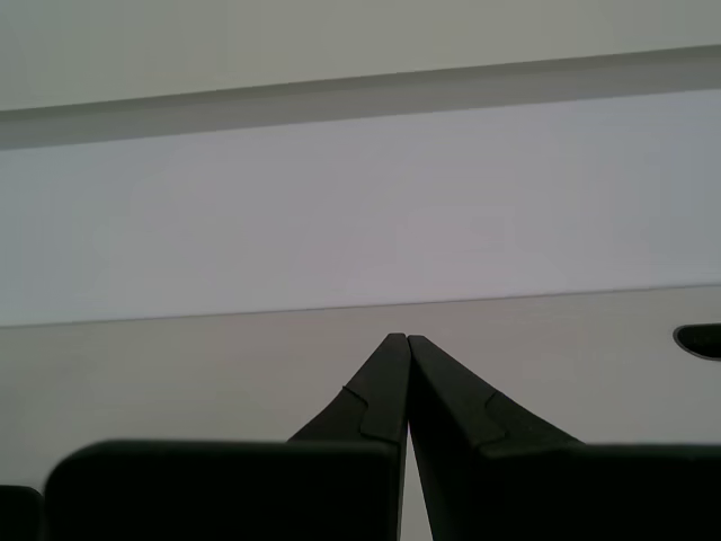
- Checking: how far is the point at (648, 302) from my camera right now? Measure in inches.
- 19.4 inches
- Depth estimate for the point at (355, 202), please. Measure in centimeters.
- 48.1 centimeters
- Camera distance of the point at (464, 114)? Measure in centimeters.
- 43.9 centimeters
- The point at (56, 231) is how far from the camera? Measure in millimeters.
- 511 millimeters
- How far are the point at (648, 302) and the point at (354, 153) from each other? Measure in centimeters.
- 36.7 centimeters
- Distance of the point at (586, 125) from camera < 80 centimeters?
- yes
